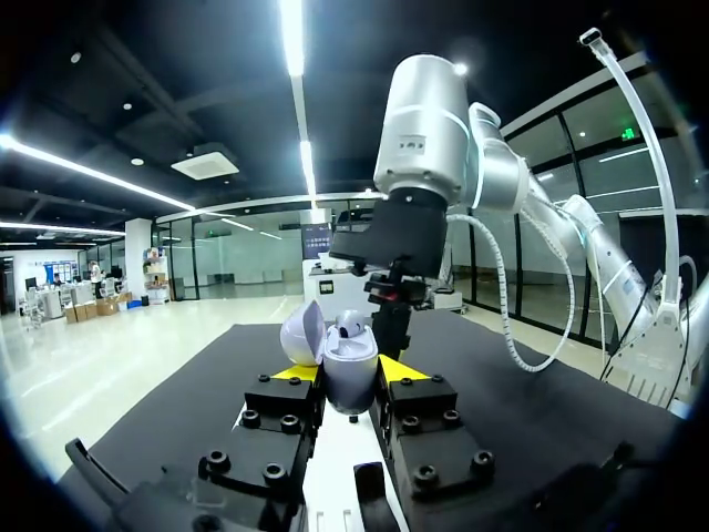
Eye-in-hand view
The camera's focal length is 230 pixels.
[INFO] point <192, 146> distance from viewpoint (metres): 2.48
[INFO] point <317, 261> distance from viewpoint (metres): 3.90
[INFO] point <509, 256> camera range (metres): 2.54
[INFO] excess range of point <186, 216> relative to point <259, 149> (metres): 1.31
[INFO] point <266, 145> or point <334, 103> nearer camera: point <334, 103>
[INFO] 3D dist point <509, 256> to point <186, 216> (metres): 6.42
